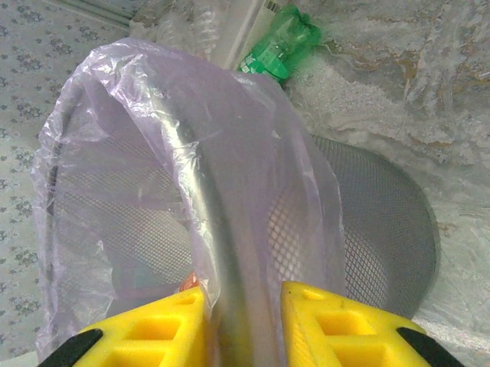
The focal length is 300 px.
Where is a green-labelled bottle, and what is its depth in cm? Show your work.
Pixel: (292, 38)
Edges: (264, 36), (299, 61)
Size in the image = sqrt((299 - 264)^2 + (61 - 36)^2) = 43 px
True size: about 5.5 cm
Distance = focal length * true size / size in the image = 300 * 5.5 / 43 = 38.4 cm
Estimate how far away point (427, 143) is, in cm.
29.1
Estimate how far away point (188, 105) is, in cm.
10.0
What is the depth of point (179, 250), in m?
0.33
